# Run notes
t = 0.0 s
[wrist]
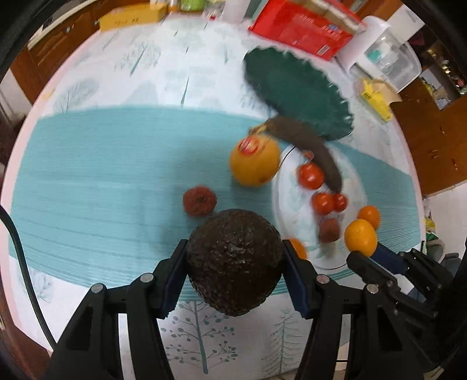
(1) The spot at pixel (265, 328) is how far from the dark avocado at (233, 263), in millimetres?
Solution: Around 153 mm, point to point.
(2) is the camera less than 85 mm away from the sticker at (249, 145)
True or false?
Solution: False
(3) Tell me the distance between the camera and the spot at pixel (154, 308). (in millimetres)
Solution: About 61 mm.
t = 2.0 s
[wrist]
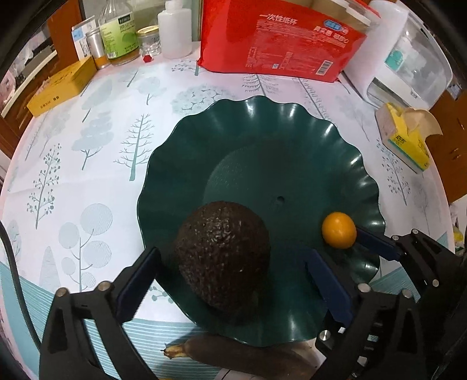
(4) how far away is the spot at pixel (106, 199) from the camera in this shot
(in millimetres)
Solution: Somewhere near 150 mm.
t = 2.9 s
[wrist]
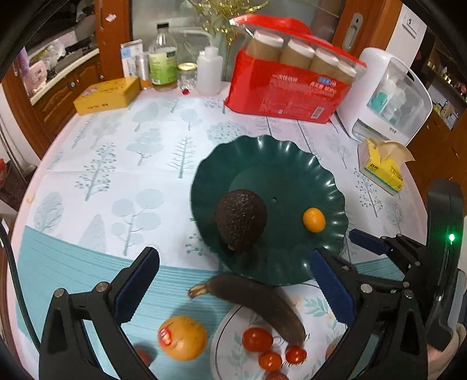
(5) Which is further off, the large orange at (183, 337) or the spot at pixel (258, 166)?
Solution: I'd go with the spot at pixel (258, 166).
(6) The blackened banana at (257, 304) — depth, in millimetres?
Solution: The depth is 169 mm.
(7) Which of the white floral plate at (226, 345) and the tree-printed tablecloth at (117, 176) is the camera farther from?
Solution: The farther one is the tree-printed tablecloth.
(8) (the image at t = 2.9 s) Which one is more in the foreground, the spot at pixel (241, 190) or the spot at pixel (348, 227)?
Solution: It looks like the spot at pixel (241, 190) is nearer.
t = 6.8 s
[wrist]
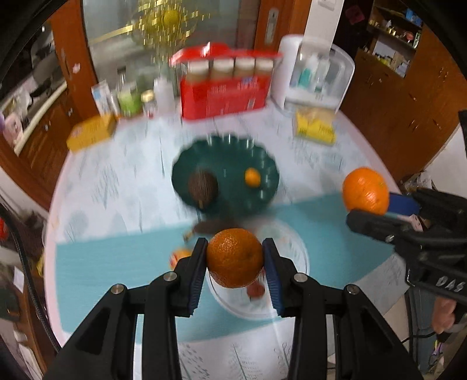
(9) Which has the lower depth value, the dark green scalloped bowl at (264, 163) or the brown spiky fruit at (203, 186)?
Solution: Pretty sure it's the brown spiky fruit.
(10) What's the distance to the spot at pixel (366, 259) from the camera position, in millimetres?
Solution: I'd say 333 mm.
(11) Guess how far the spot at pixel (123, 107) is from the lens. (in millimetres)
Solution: 464 mm, roughly.
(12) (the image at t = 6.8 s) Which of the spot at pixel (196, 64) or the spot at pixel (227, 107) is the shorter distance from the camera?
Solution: That would be the spot at pixel (196, 64).
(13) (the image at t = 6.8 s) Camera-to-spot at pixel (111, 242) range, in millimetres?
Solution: 315 mm.
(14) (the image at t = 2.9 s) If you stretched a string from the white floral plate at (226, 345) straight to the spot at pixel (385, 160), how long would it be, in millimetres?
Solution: It comes to 468 mm.
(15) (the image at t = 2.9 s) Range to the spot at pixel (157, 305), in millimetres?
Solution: 175 mm from the camera.
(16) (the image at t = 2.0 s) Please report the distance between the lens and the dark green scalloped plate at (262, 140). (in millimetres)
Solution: The camera is 185 mm from the dark green scalloped plate at (262, 140).
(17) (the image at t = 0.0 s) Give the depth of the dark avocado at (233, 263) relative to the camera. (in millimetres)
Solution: Roughly 83 mm from the viewpoint.
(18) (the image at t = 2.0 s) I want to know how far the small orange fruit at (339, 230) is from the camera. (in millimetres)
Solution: Somewhere near 135 mm.
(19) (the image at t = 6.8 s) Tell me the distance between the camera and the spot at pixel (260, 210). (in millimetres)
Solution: It's 381 mm away.
